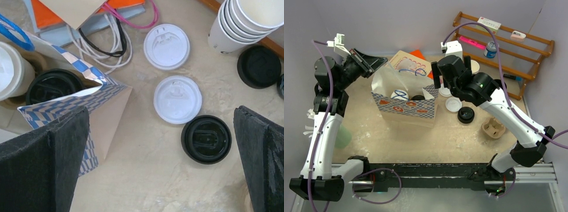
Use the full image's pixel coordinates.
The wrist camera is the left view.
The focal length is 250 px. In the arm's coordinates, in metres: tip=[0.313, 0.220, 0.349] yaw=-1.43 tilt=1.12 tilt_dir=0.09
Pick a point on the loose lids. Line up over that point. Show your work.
Loose lids: pixel (177, 100)
Spot straight below the gripper: (145, 132)
Offset right in the image ≈ 0.060 m
Offset up in the image ≈ 0.060 m
Image right, in the arm's axes = (cos(yaw), sin(yaw)) = (cos(-1.43), sin(-1.43)) = (0.140, -0.990)
Image up, in the arm's axes = (-sin(yaw), cos(yaw)) = (0.990, 0.140)
Move = offset right * image right + offset up * image up = 0.060 * (0.140, -0.990) + 0.060 * (0.990, 0.140) = (0.068, -0.051) m
Target = tip + move = (0.313, 0.220) + (0.068, -0.051) = (0.381, 0.169) m
Distance to move = sqrt(0.068^2 + (-0.051)^2) = 0.085 m
Lined up already (within 0.02 m)? 0.085 >= 0.02, so no
